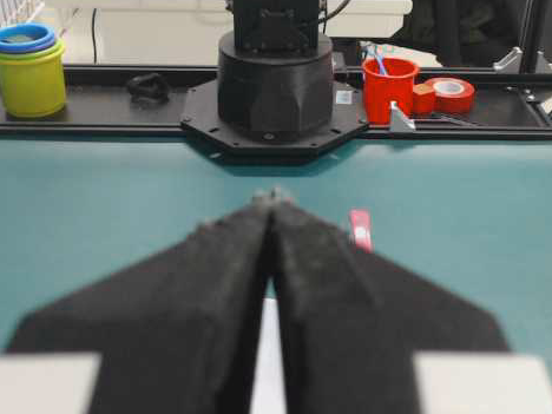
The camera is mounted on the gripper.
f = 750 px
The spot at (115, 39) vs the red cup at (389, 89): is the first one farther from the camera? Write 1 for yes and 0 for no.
1
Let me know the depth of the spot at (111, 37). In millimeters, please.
1430 millimeters
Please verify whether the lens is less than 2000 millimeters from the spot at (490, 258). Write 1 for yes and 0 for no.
1
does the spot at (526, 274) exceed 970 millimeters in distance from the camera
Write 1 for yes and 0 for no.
0
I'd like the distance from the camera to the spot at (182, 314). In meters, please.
0.067 meters
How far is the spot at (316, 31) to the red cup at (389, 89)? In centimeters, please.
14.8 centimeters
